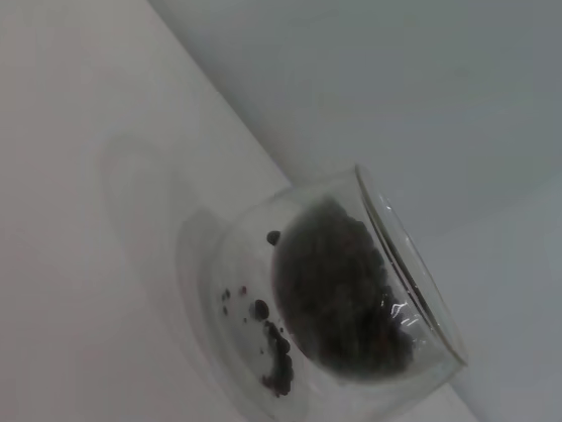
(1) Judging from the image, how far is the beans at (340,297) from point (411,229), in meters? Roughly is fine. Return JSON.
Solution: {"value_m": 0.36}
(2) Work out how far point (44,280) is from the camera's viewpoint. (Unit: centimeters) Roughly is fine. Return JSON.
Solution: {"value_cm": 17}
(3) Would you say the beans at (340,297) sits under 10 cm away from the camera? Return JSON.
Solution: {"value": false}
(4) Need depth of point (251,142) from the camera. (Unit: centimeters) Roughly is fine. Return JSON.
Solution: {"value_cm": 44}
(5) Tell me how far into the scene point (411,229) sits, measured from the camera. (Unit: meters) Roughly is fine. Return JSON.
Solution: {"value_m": 0.56}
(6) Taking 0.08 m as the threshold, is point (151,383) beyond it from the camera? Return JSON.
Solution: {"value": true}
